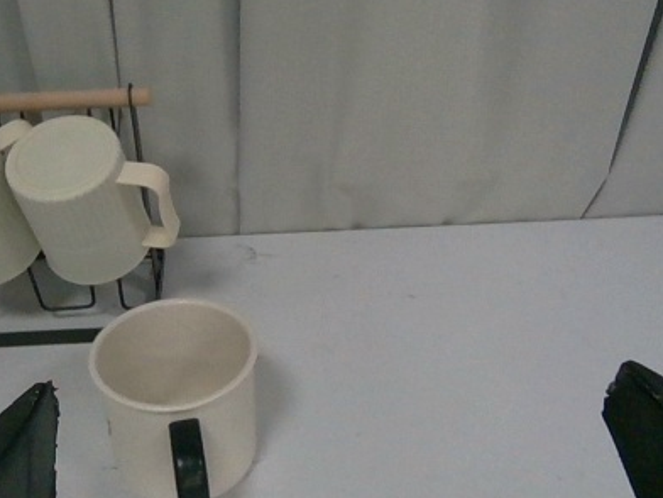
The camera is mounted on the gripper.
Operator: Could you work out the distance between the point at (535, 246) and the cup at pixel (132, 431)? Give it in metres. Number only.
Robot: 0.430
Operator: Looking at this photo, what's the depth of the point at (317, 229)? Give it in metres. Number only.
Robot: 0.651
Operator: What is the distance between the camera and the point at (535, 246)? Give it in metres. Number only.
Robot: 0.648
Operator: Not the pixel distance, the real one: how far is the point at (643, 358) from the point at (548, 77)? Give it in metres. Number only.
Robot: 0.236
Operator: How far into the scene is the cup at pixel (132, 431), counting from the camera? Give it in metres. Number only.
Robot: 0.345
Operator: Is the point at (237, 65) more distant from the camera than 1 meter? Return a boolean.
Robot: False
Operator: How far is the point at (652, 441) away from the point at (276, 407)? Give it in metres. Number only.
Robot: 0.377
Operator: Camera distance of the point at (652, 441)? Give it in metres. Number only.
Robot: 0.096
